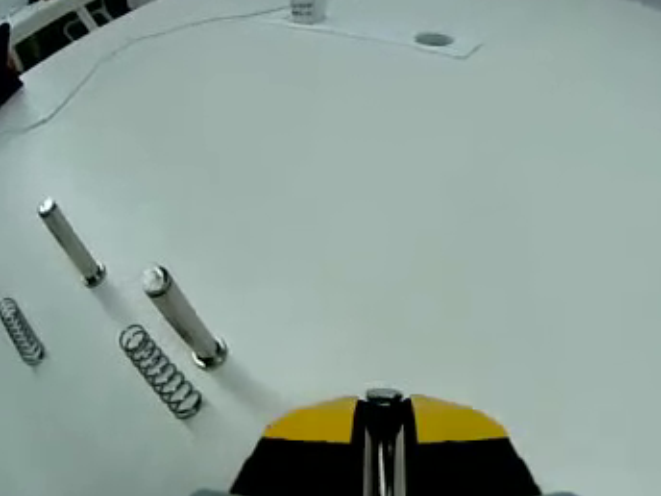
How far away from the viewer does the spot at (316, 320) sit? About 185 mm
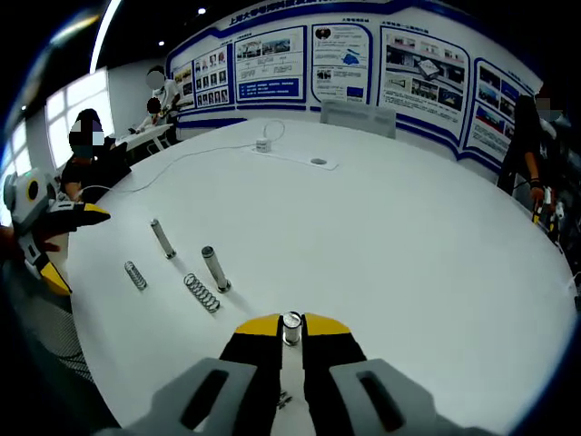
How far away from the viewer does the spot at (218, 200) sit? About 320 mm
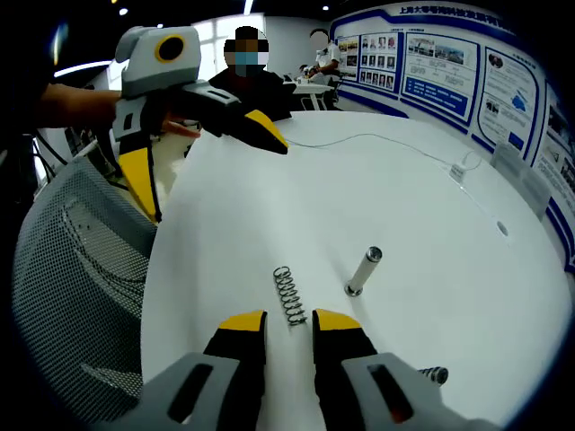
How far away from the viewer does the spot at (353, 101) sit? About 3144 mm
